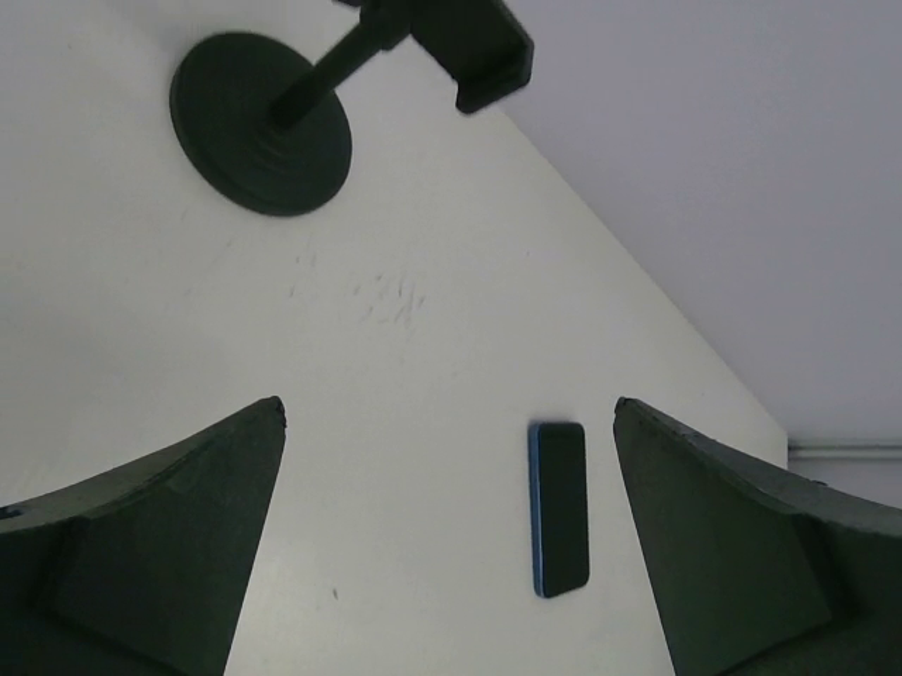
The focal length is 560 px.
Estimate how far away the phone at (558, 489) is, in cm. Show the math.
Real span ≈ 14.5 cm
Opposite edges: (556, 423), (562, 594)
Span in the image = √((562 - 556)² + (594 - 423)²) = 171 px
Distance from the camera = focal length · real span / span in the image = 560 · 14.5 / 171 = 47.5 cm
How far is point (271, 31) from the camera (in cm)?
35.7
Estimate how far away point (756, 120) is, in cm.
45.8
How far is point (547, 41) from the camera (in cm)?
44.5
